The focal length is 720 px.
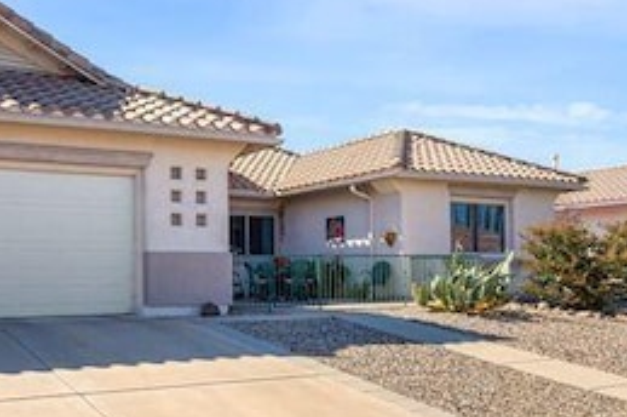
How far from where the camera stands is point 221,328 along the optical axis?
34.2 feet

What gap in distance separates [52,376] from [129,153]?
205 inches

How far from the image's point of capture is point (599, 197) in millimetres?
31075

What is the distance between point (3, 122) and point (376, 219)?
11357mm

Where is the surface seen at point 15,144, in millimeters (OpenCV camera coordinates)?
(-4505, -987, 10339)

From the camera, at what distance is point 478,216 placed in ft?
68.0

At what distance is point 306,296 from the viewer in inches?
685

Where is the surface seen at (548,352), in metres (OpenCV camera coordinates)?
(3.05, 1.97, 10.34)

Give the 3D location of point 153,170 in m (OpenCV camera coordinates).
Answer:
(-2.67, -0.62, 11.67)

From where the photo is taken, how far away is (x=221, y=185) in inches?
490

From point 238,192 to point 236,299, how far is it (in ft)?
14.2

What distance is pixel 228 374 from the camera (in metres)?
7.66

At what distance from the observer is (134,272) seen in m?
11.4

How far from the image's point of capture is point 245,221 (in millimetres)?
21461

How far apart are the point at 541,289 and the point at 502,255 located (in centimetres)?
549

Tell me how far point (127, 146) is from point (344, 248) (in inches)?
385

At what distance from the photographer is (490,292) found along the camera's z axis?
1378cm
